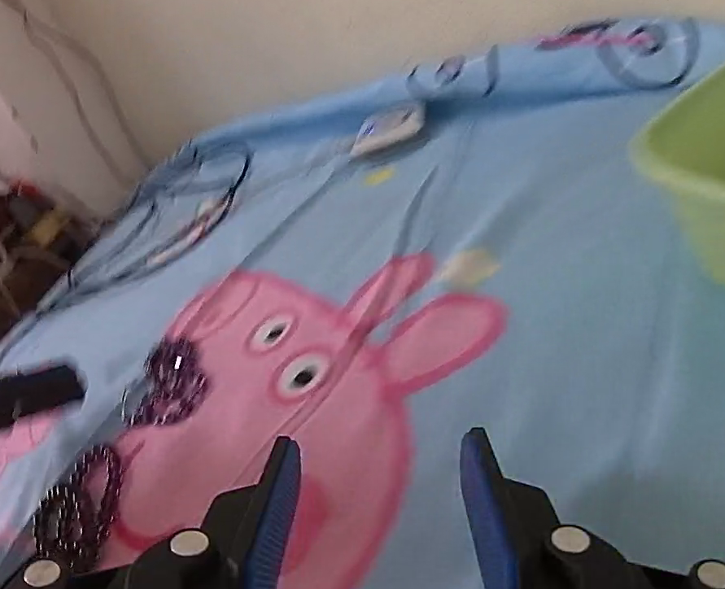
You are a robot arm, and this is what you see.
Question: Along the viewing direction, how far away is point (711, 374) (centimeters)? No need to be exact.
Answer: Around 13cm.

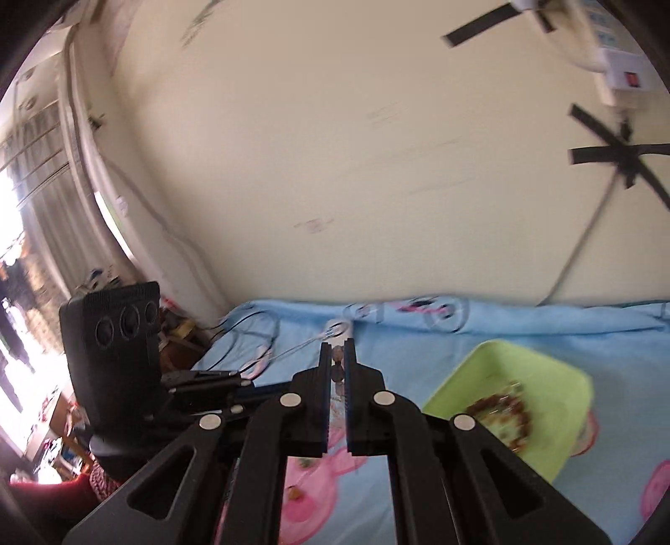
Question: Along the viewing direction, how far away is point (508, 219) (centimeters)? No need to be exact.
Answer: Around 26cm.

